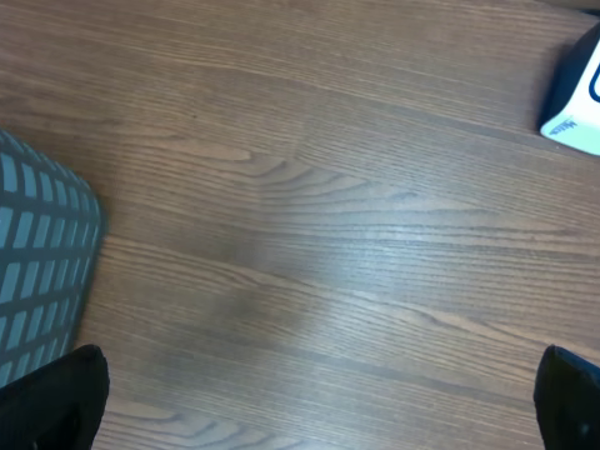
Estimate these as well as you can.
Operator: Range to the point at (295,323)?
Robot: about 0.433 m
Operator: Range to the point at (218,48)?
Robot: about 0.455 m
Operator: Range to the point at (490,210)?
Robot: about 0.442 m
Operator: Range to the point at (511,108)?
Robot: about 0.451 m
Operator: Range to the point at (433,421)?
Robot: about 0.425 m
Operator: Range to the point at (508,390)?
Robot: about 0.428 m
